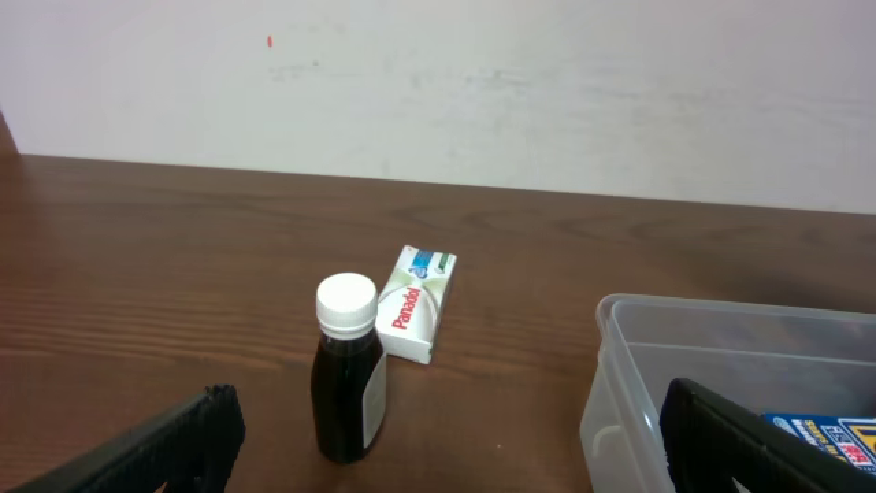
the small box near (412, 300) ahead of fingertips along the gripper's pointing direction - 8.8 in
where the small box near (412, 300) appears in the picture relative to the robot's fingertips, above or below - above
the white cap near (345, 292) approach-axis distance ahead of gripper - 4.5 in
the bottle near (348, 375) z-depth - 8.8 in
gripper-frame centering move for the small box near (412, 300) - left 0.9 in, down 4.6 in
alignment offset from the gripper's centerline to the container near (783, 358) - right 8.1 in, down 4.1 in
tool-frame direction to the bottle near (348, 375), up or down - down
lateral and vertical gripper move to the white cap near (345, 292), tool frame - left 1.8 in, down 1.7 in
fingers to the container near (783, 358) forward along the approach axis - 5.5 in
